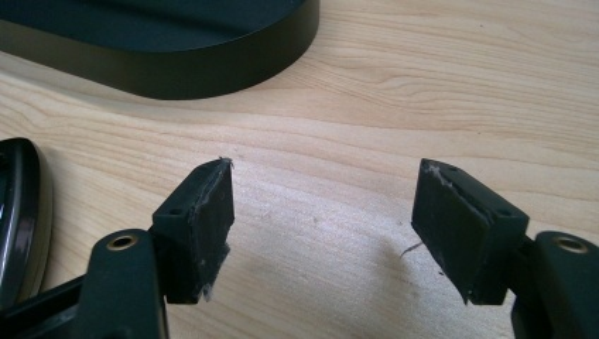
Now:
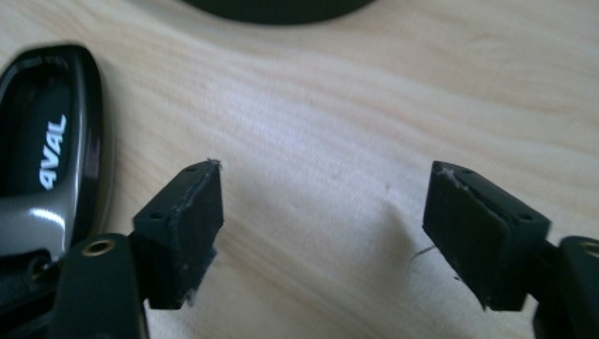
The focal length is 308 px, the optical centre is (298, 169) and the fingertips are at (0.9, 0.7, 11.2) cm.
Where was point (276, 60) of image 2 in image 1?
[207, 125]
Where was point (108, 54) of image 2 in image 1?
[53, 143]
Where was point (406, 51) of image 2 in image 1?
[322, 100]
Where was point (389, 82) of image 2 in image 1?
[310, 128]
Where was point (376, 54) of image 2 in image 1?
[296, 106]
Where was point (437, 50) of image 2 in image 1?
[350, 94]
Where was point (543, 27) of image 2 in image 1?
[439, 63]
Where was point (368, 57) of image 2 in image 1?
[289, 110]
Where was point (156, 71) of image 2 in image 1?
[97, 151]
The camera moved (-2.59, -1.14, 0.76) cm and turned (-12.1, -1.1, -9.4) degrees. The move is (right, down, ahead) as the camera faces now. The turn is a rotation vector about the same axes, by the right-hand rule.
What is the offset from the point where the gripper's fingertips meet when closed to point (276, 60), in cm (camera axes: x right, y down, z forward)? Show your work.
Same point in image 1: (207, 125)
Lens distortion: small
Corrected for the turn = (207, 125) rotated by (12.1, 1.1, 9.4) degrees = (223, 41)
Disparity in x = 223 − 276 = -53 px
Pixels from centre = 223 − 298 = -75 px
Depth = (focal length × move right − pixels from centre × move ahead) ÷ disparity = (308 × (-2.59) − (-75) × 0.76) ÷ (-53) = (-797.72 − (-57)) ÷ (-53) = -740.72 ÷ (-53) = 14.0 cm
Right of the camera = (x − centre x) × depth ÷ focal length = (276 − 298) × 14.0 ÷ 308 = -1.0 cm
Down from the camera = (y − centre y) × depth ÷ focal length = (60 − 169) × 14.0 ÷ 308 = -5.0 cm
Offset = (right, down, depth) − fingertips = (-1.0, -5.0, 14.0) − (0.9, 0.7, 11.2) = (-1.9, -5.7, 2.8) cm
Between the fingers? no
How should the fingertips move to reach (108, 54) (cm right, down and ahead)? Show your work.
Same point in image 1: (53, 143)
Lens distortion: small
Corrected for the turn = (53, 143) rotated by (12.1, 1.1, 9.4) degrees = (63, 35)
Disparity in x = 63 − 108 = -45 px
Pixels from centre = 63 − 298 = -235 px
Depth = (focal length × move right − pixels from centre × move ahead) ÷ disparity = (308 × (-2.59) − (-235) × 0.76) ÷ (-45) = (-797.72 − (-178.6)) ÷ (-45) = -619.12 ÷ (-45) = 13.8 cm
Right of the camera = (x − centre x) × depth ÷ focal length = (108 − 298) × 13.8 ÷ 308 = -8.5 cm
Down from the camera = (y − centre y) × depth ÷ focal length = (54 − 169) × 13.8 ÷ 308 = -5.2 cm
Offset = (right, down, depth) − fingertips = (-8.5, -5.2, 13.8) − (0.9, 0.7, 11.2) = (-9.4, -5.9, 2.6) cm
Between the fingers? no
